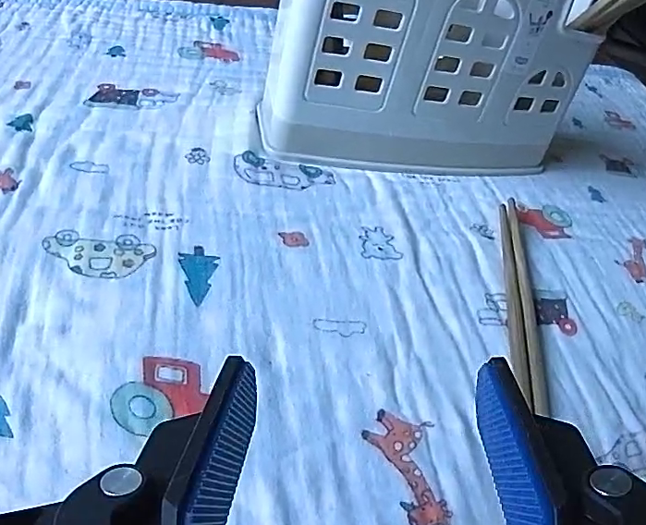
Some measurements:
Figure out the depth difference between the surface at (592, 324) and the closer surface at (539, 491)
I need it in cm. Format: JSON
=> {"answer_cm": 19.4}
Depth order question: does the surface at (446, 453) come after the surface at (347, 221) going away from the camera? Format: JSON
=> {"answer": false}
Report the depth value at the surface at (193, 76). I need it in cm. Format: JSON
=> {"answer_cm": 36.2}
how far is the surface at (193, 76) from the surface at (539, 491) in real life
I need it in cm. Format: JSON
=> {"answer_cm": 34.7}
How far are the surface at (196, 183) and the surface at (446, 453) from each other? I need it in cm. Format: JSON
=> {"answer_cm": 17.9}
